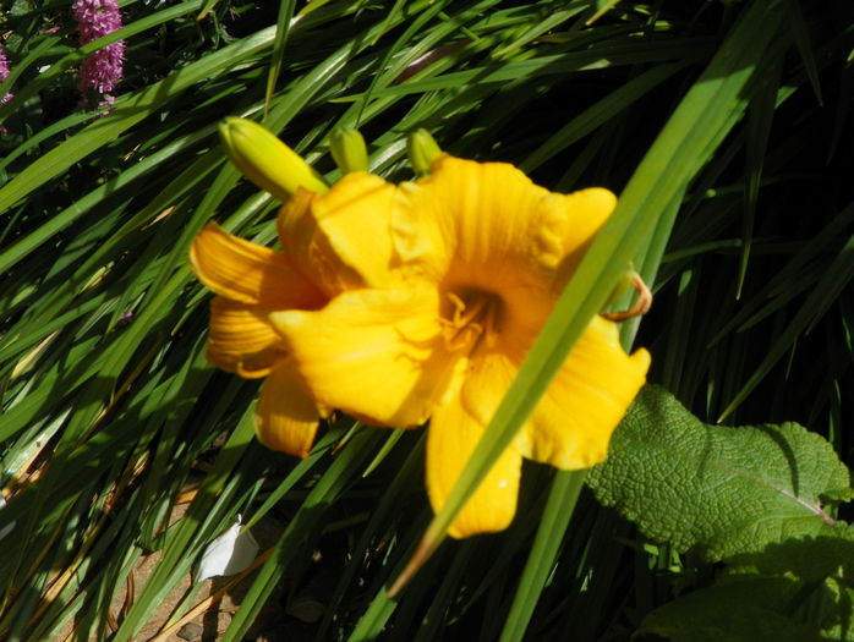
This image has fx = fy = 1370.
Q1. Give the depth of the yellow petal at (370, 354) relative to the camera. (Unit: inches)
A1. 14.9 inches

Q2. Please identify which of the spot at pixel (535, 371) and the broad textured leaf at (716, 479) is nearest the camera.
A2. the spot at pixel (535, 371)

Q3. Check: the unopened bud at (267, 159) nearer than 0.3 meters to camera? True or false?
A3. false

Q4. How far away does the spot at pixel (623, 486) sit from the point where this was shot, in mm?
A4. 432 millimeters

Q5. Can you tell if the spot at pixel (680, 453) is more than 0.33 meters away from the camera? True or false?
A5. true

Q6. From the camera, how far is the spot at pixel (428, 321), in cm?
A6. 39.7 centimeters

